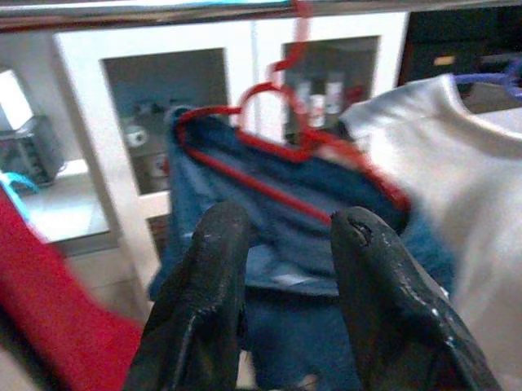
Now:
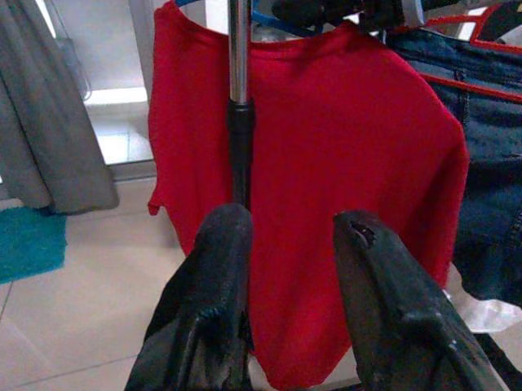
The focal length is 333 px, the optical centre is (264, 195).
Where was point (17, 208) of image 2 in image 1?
out of view
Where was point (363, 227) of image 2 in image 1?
on the gripper
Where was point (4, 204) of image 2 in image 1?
out of view
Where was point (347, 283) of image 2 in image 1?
on the gripper
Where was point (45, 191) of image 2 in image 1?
out of view
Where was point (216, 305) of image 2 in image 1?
on the gripper
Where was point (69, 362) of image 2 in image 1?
out of view
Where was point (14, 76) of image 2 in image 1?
out of view
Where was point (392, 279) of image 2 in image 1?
on the gripper
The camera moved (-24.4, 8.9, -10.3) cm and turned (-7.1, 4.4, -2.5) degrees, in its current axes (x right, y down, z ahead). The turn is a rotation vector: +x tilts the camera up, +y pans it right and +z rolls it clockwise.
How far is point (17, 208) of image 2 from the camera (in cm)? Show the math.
Same point in image 1: out of view, so can't triangulate
Depth by eye ≈ 116.3 cm
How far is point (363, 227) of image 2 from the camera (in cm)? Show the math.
Same point in image 1: it moves with the camera, so can't triangulate
Depth by eye ≈ 8.0 cm
